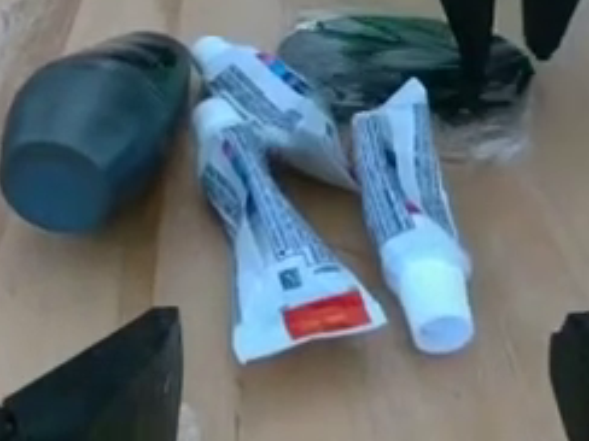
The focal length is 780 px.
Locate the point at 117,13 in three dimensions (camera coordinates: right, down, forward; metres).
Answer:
(-0.079, -0.092, 0.345)

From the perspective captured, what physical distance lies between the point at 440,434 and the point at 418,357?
0.022 meters

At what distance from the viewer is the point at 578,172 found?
25.3 centimetres

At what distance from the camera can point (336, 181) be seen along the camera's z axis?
9.48 inches

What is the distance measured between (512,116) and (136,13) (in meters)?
0.171

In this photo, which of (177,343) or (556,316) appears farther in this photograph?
(556,316)

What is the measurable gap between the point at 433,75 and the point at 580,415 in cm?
20.4

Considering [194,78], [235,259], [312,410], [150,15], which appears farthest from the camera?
[150,15]

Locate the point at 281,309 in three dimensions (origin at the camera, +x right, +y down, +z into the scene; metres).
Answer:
(-0.003, 0.021, 0.188)

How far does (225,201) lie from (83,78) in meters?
0.055

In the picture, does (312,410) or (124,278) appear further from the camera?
(124,278)

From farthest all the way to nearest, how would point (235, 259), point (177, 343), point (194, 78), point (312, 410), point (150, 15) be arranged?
point (150, 15) > point (194, 78) > point (235, 259) > point (312, 410) > point (177, 343)

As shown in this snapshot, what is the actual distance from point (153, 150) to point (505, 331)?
0.361 feet

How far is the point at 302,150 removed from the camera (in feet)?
0.782

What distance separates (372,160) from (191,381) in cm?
7.9

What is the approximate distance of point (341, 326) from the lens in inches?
7.35

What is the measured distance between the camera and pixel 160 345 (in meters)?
0.093

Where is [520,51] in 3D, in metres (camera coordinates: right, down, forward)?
(0.089, -0.066, 0.307)

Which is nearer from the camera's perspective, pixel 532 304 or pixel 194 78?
pixel 532 304

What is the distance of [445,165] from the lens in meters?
0.256

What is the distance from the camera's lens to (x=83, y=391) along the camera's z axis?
7.8 centimetres

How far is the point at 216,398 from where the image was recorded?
187 mm

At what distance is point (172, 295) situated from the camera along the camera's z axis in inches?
8.36
